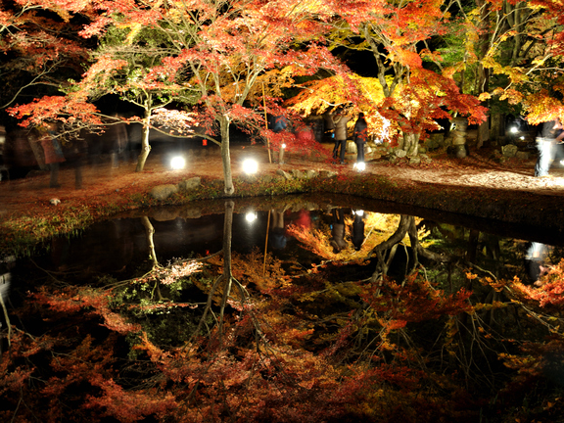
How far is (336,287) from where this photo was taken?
640cm

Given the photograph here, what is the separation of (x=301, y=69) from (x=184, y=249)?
638 centimetres

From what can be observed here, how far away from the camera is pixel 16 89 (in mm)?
13960

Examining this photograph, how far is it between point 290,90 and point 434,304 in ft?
46.8

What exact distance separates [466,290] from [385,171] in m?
7.60

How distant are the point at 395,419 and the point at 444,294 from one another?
2.93 metres

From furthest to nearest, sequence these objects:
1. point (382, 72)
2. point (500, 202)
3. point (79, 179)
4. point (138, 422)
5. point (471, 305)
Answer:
point (382, 72) → point (79, 179) → point (500, 202) → point (471, 305) → point (138, 422)

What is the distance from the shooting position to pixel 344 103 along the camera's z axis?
1353 centimetres

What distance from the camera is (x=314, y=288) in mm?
6375

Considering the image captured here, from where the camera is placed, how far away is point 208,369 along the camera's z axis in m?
4.41

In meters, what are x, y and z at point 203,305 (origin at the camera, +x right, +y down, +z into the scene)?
(-1.12, 1.33, 5.95)

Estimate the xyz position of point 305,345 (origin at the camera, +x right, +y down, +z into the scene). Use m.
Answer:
(0.27, 1.58, 4.92)

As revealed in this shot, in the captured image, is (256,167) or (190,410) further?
(256,167)

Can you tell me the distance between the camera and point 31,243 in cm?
823

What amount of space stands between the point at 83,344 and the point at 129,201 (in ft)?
20.4

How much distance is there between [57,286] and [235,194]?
5914 millimetres

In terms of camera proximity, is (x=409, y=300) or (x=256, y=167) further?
(x=256, y=167)

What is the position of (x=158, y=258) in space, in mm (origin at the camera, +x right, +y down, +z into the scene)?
(-2259, 868, 7662)

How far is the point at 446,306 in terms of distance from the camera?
571 cm

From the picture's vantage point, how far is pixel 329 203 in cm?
1151

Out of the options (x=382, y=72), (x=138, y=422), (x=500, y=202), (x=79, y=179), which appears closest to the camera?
(x=138, y=422)

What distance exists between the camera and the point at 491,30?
586 inches

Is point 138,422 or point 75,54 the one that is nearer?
point 138,422
